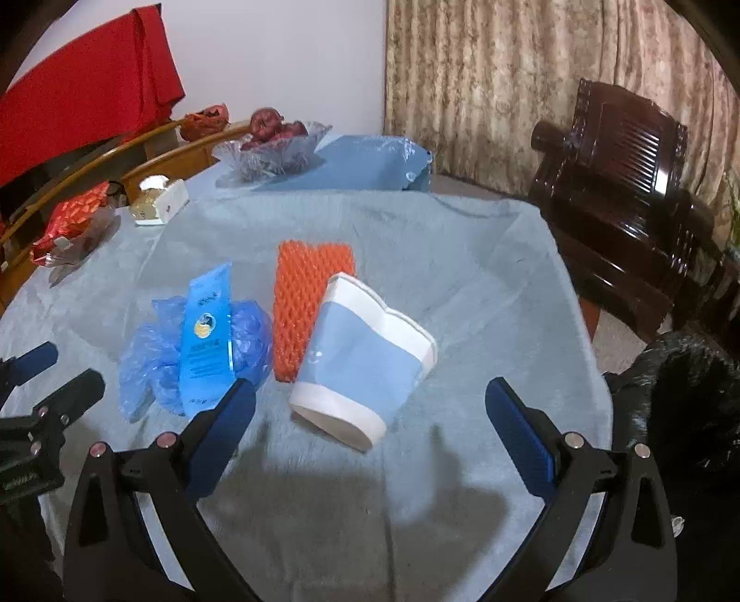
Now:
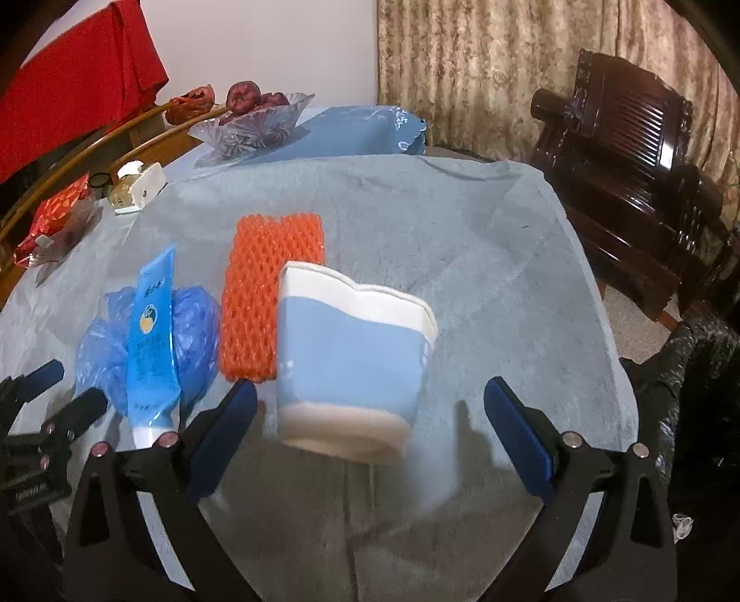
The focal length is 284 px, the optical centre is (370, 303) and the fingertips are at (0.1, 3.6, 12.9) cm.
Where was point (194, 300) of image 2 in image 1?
[249, 312]
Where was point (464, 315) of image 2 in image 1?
[471, 332]
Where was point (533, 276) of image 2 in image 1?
[527, 301]
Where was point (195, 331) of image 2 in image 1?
[252, 338]
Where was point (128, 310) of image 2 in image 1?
[179, 317]
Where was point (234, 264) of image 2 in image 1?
[282, 283]
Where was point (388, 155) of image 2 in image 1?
[404, 192]
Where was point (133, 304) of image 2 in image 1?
[185, 312]
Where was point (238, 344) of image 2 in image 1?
[292, 350]
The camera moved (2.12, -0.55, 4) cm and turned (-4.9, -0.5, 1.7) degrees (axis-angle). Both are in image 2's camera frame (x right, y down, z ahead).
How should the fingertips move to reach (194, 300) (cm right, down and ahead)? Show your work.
Match in image 1: (249, 312)
Lens distortion: too large to triangulate
Estimated depth ≈ 14.2 cm
Right of the camera ≈ -10.3 cm
Down from the camera ≈ -0.2 cm
From the fingertips = (right, down, depth) - fingertips = (-10.3, -0.2, 14.2) - (0.1, 3.6, 12.9) = (-10.4, -3.8, 1.3) cm
Would closing now pinch that exact spot? no
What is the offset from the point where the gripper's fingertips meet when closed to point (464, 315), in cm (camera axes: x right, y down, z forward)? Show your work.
Match in image 1: (471, 332)
Lens distortion: too large to triangulate
Estimated depth ≈ 16.7 cm
Right of the camera ≈ 5.7 cm
Down from the camera ≈ 0.7 cm
From the fingertips = (right, down, depth) - fingertips = (5.7, 0.7, 16.7) - (0.1, 3.6, 12.9) = (5.6, -2.9, 3.8) cm
Would closing now pinch that exact spot? no
